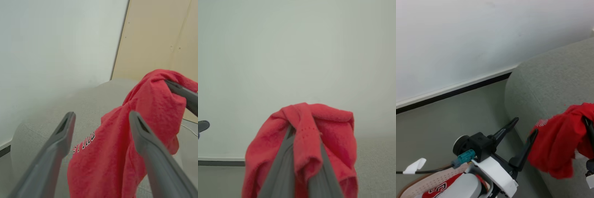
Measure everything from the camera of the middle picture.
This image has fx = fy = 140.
The spot at pixel (225, 174) appears at a camera distance of 77 cm.
The spot at pixel (384, 145) and the spot at pixel (235, 88) are 69 cm apart.
The spot at pixel (235, 88) has a depth from the camera of 70 cm.
Judging by eye, the spot at pixel (367, 156) is 36 cm from the camera.
Measured in 3D, the distance from the spot at pixel (230, 117) to the spot at pixel (318, 93) is 49 cm.
